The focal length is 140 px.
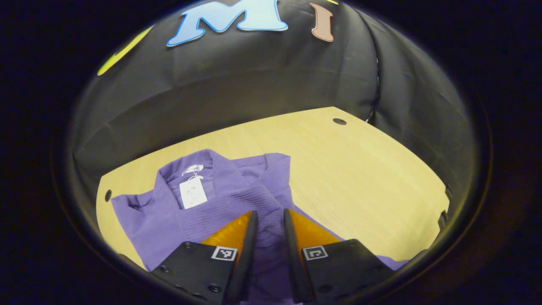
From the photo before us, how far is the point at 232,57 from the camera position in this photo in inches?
12.12

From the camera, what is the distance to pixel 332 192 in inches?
9.35

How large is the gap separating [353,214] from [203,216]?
24.4cm

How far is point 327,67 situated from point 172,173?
0.744 metres

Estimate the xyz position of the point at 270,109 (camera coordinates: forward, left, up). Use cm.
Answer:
(51.8, 0.1, 20.5)

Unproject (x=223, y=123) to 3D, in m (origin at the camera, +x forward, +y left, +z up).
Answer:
(0.465, 0.174, 0.131)

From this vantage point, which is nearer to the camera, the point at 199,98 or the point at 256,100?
the point at 199,98

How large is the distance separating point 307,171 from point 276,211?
6.30 inches

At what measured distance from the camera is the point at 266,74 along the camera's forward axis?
15.86 inches

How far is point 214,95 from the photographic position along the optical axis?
37.8 cm

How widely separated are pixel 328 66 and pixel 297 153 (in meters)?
0.520

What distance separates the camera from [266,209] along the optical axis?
0.154 metres

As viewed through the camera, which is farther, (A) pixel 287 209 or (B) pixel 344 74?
(B) pixel 344 74

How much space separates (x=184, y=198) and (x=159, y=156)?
264mm

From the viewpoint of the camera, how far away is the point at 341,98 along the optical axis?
61.2 cm

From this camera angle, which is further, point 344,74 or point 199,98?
point 344,74

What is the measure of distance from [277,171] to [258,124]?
0.302 meters

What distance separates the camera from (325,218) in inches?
7.65

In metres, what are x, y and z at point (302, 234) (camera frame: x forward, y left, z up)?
(0.089, -0.026, -0.073)

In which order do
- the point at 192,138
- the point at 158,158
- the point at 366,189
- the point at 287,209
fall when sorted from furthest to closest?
the point at 192,138 > the point at 158,158 > the point at 366,189 > the point at 287,209

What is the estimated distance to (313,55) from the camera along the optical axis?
0.407 metres

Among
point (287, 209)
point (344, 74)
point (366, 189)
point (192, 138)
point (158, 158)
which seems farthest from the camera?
point (344, 74)

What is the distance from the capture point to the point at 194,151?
369mm
